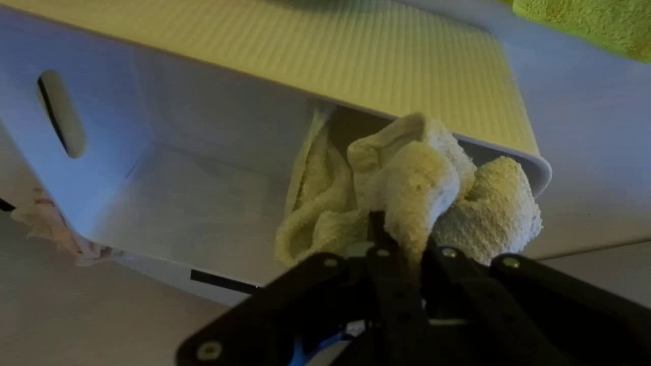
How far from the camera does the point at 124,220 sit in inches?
17.39

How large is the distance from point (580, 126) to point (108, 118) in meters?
0.500

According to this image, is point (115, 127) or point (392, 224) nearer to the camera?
point (392, 224)

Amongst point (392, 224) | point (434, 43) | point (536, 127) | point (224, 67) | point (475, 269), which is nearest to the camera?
point (475, 269)

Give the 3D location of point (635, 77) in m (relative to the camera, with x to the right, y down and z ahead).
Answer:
(0.270, -0.094, 0.327)

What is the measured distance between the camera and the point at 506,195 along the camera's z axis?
0.539ft

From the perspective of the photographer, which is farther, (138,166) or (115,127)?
(138,166)

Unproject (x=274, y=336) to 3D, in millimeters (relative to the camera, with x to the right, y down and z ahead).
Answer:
(-13, 38, 94)

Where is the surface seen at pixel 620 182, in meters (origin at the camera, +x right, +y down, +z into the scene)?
(0.327, -0.003, 0.417)

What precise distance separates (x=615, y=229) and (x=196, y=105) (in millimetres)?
545

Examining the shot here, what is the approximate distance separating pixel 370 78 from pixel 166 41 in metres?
0.120

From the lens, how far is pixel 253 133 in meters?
0.466

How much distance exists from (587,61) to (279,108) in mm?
299

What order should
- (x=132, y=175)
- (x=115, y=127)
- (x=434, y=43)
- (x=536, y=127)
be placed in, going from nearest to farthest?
1. (x=434, y=43)
2. (x=536, y=127)
3. (x=115, y=127)
4. (x=132, y=175)

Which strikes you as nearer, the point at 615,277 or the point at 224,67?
the point at 224,67

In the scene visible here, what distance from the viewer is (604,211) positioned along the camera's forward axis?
1.492ft

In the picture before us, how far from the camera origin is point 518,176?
17.2cm

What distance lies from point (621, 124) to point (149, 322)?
1.145m

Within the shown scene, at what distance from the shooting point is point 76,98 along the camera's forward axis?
36.3 centimetres

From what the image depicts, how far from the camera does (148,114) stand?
18.62 inches

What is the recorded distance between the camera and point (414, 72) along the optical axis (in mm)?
249

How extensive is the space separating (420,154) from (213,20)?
16.7 cm

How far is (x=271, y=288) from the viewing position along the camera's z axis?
10.7 cm
